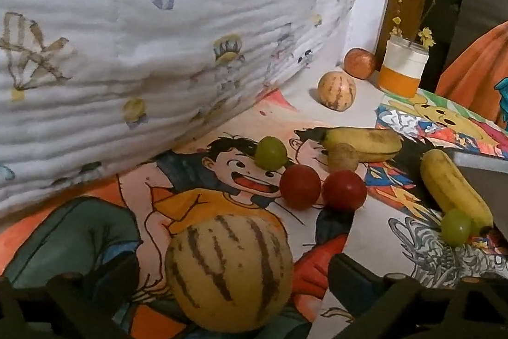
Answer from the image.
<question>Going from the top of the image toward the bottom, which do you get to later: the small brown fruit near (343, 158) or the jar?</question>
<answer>The small brown fruit</answer>
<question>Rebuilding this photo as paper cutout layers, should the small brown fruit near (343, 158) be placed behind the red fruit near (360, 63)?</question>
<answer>No</answer>
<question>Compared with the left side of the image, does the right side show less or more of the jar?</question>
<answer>More</answer>
